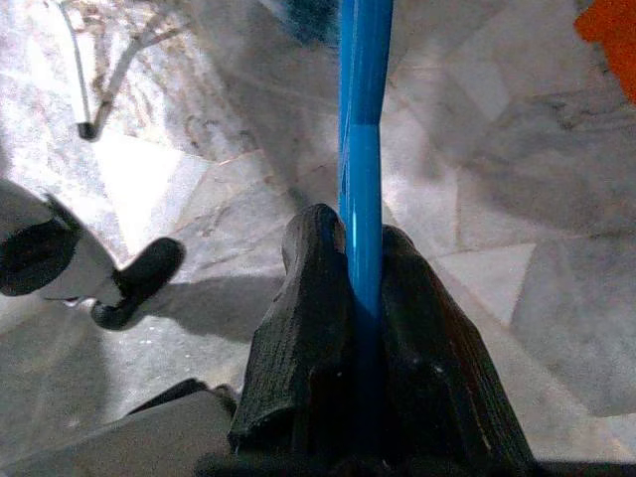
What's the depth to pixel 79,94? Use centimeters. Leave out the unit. 77.5
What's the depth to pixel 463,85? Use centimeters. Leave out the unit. 82.4
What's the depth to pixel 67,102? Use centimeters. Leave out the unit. 81.3
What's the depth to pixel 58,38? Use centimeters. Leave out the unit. 85.7
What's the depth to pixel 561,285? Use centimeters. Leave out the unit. 70.4
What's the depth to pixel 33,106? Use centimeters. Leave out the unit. 81.4
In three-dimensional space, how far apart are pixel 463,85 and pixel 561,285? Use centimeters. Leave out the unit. 43.2
